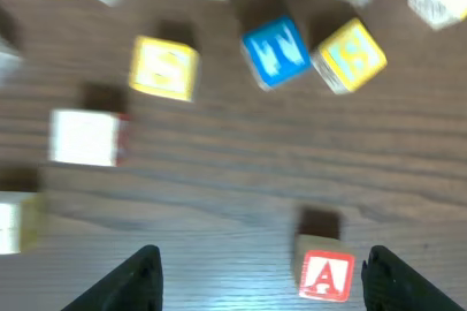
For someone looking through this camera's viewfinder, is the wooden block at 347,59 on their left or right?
right
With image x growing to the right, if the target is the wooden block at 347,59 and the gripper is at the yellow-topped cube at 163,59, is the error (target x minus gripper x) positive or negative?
positive
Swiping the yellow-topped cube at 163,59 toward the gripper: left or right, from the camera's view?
right
